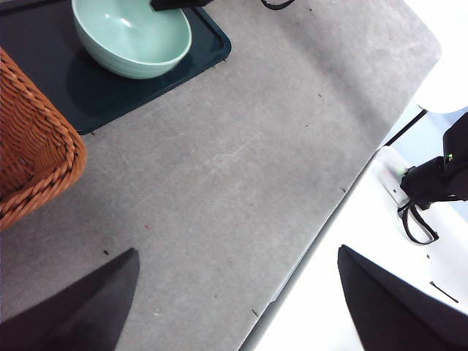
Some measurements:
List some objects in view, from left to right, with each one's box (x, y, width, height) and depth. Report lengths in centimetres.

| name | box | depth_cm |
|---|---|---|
| brown wicker basket | [0, 48, 86, 182] | 27.9 |
| dark green tray | [0, 0, 231, 134] | 35.6 |

